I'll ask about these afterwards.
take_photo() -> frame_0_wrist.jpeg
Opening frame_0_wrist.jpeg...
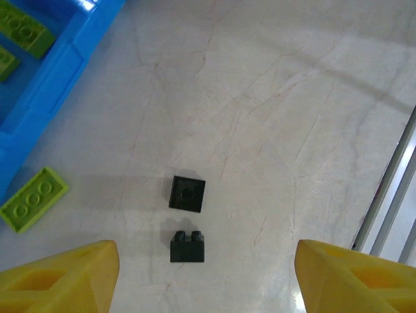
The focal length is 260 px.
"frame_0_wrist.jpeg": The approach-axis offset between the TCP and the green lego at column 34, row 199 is 146 mm.
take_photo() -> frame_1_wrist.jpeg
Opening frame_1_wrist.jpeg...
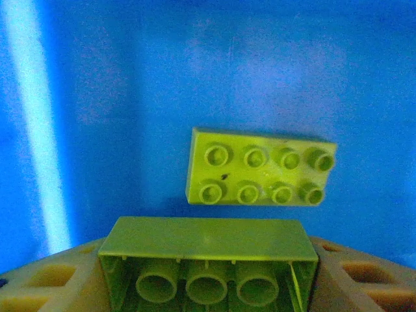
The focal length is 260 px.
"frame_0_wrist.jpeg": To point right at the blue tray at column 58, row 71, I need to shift 135 mm to the left and 41 mm up.
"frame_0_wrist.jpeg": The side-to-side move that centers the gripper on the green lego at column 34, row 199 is 174 mm to the left.
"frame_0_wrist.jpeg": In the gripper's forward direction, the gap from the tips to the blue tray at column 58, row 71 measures 178 mm.
